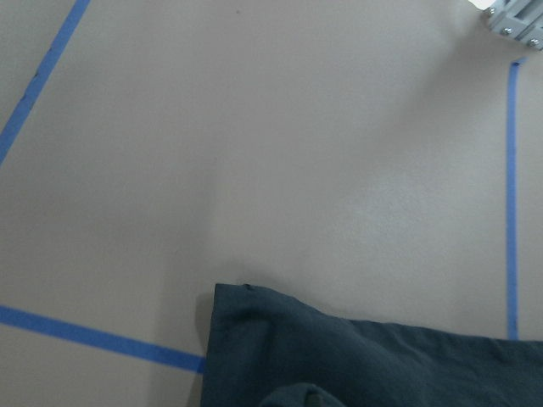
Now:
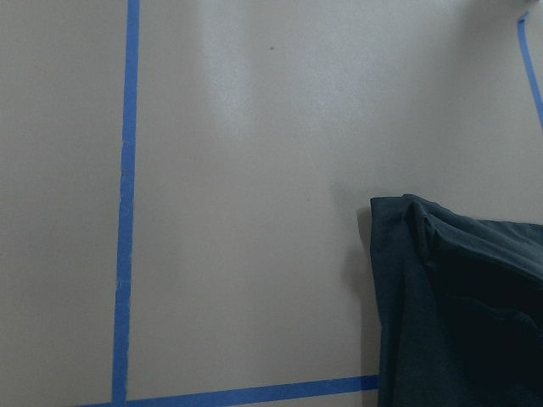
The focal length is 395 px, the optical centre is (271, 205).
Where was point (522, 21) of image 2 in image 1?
[515, 64]
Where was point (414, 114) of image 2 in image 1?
[365, 116]
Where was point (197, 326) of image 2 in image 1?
[44, 241]
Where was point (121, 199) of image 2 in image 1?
[25, 98]
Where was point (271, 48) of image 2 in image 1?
[239, 13]
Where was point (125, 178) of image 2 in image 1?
[38, 81]
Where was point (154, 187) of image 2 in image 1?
[63, 98]
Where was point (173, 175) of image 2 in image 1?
[86, 93]
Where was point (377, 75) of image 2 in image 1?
[339, 69]
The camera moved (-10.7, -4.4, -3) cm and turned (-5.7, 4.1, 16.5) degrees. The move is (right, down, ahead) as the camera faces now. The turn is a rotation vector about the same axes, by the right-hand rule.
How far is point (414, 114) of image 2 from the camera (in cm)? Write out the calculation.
Same point in image 1: (365, 116)
Lens distortion: small
Corrected for the turn = (365, 116) rotated by (5.7, -4.1, -16.5) degrees = (303, 56)
Disparity in x = 303 − 414 = -111 px
Pixels from centre = 303 − 271 = 32 px
Depth = (focal length × move right − pixels from centre × move ahead) ÷ disparity = (395 × (-10.7) − 32 × (-3)) ÷ (-111) = (-4226.5 − (-96)) ÷ (-111) = -4130.5 ÷ (-111) = 37.2 cm
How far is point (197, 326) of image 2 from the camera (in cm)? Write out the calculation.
Same point in image 1: (44, 241)
Lens distortion: small
Corrected for the turn = (44, 241) rotated by (5.7, -4.1, -16.5) degrees = (23, 272)
Disparity in x = 23 − 197 = -174 px
Pixels from centre = 23 − 271 = -248 px
Depth = (focal length × move right − pixels from centre × move ahead) ÷ disparity = (395 × (-10.7) − (-248) × (-3)) ÷ (-174) = (-4226.5 − 744) ÷ (-174) = -4970.5 ÷ (-174) = 28.6 cm
